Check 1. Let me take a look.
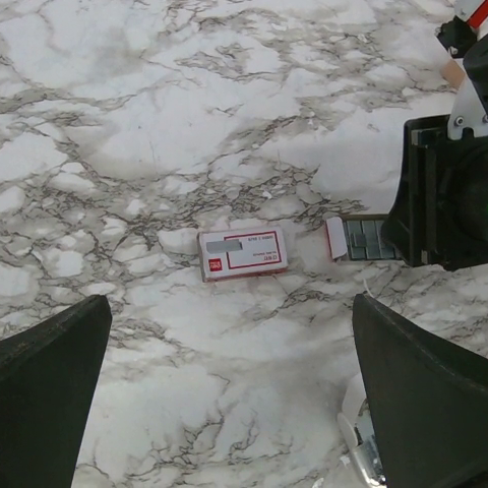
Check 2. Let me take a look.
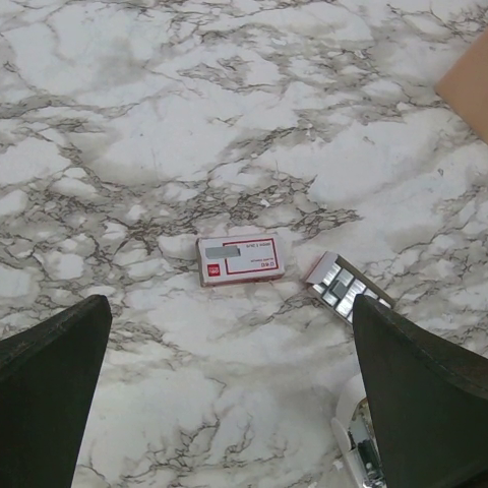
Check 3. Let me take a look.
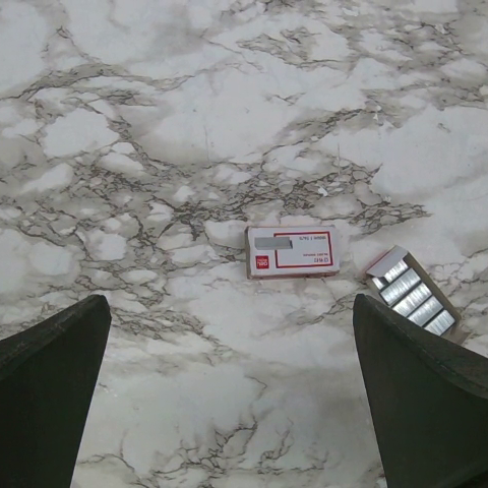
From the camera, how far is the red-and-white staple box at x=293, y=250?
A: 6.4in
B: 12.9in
B: 12.9in
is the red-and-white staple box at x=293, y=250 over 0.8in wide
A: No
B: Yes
B: Yes
